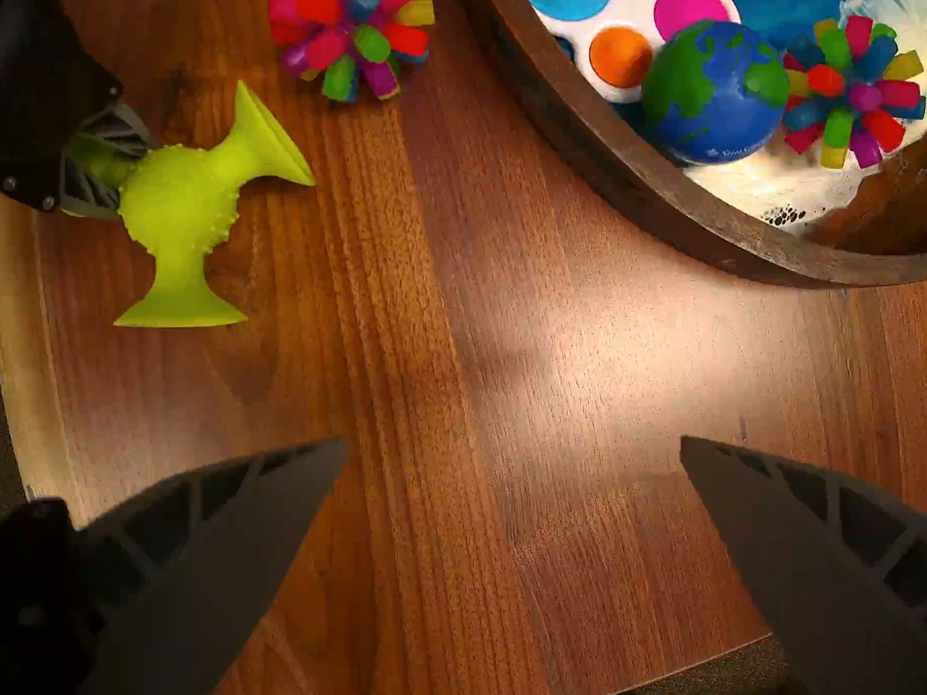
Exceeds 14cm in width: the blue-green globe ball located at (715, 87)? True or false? False
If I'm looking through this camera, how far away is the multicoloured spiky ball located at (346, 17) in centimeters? 20cm
